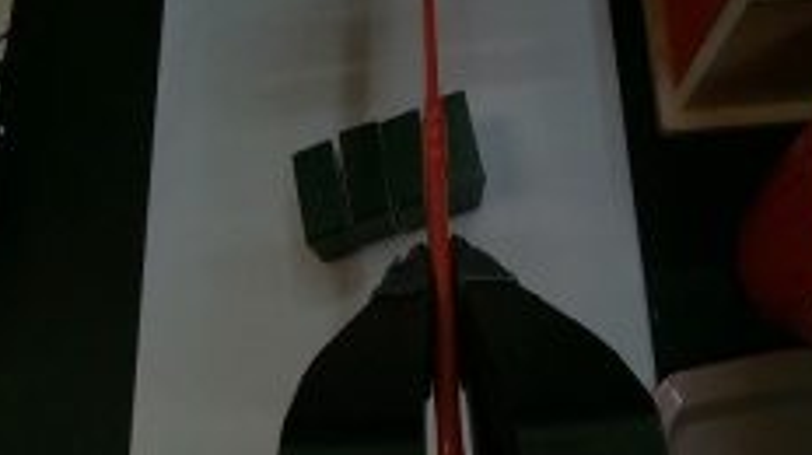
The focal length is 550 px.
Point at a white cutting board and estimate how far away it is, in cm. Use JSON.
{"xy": [285, 29], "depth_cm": 32.3}
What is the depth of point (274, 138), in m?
0.308
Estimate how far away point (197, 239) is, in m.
0.298
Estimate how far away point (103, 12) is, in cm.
34.1
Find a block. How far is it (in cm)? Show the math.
Position in the image: (327, 229)
Edges: (302, 206), (343, 198)
Apparent span = √((343 - 302)² + (206 - 198)²) = 42 px
Actual span ≈ 2.0 cm
Distance from the camera = focal length × actual span / apparent span = 550 × 2.0 / 42 = 26.2 cm
